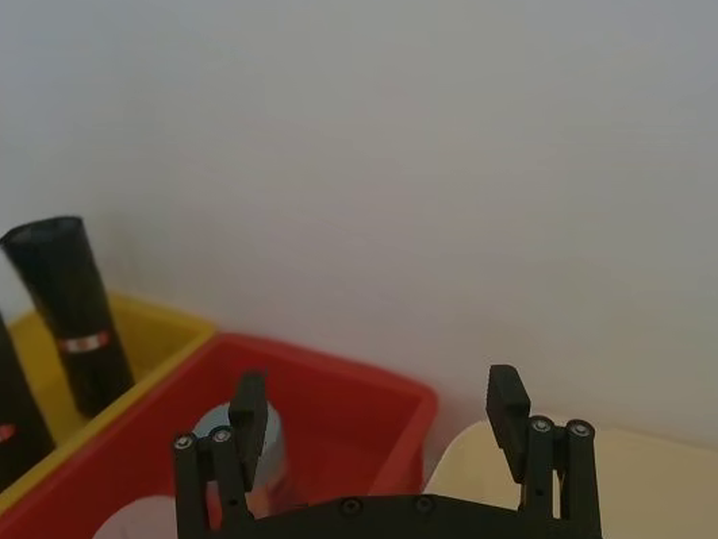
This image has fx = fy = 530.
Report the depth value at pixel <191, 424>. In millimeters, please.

383mm from the camera.

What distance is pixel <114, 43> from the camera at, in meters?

Its depth is about 0.355m.

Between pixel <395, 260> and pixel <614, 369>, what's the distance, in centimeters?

Somewhere around 14.0cm.

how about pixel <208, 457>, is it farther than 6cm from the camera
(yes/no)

Yes.

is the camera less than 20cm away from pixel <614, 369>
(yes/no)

No.

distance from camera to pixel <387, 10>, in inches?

The depth is 10.2in.

